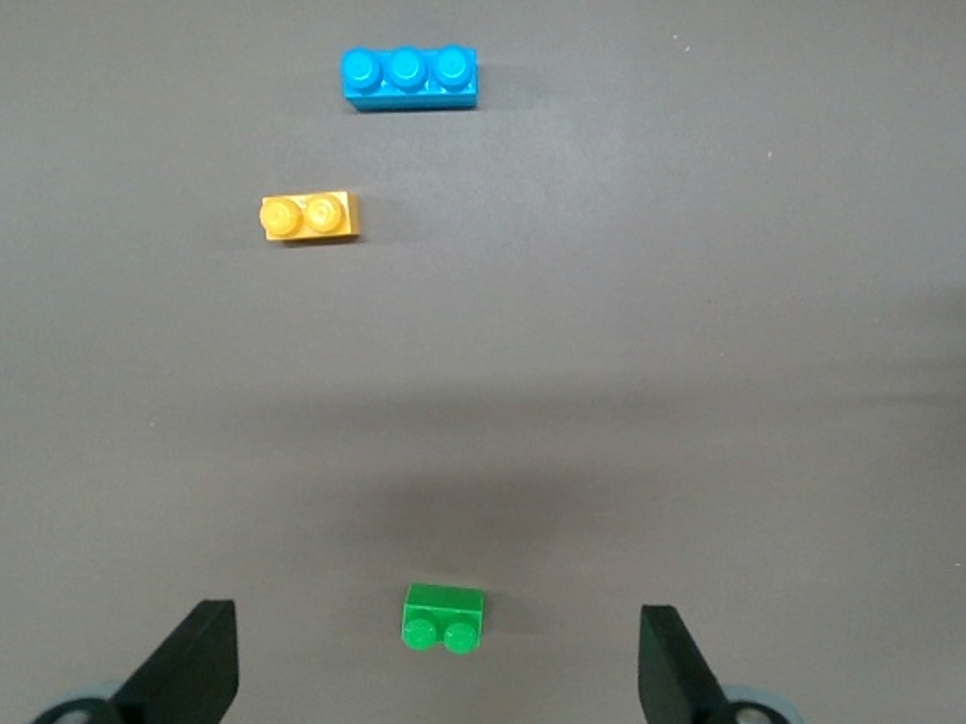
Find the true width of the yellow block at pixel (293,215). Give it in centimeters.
My estimate is 3.2 centimeters.
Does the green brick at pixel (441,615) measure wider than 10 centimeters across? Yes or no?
No.
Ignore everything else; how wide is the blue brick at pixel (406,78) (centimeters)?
Approximately 4.6 centimeters.
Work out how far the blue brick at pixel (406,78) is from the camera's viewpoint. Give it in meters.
It's roughly 0.472 meters from the lens.
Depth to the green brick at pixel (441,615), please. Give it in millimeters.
Estimated at 541 millimeters.
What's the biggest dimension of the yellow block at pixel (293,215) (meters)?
It's about 0.069 meters long.
